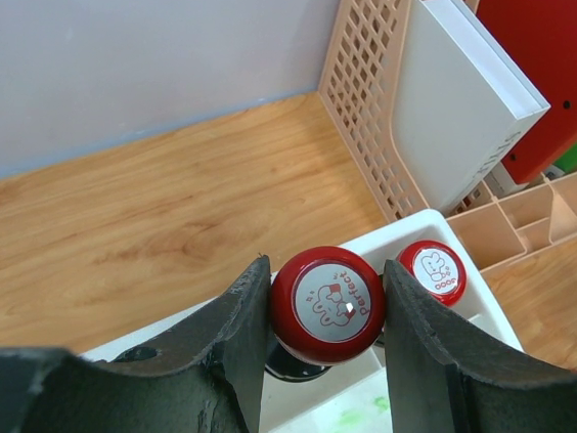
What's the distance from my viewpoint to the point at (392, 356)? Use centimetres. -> Around 11.9 cm.
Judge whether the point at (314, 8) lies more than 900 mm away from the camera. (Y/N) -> N
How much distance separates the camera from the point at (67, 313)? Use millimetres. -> Roughly 447 mm from the viewpoint.
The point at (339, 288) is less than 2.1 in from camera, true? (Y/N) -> N
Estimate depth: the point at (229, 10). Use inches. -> Depth: 17.6 in.
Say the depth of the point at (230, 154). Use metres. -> The depth is 0.552 m.
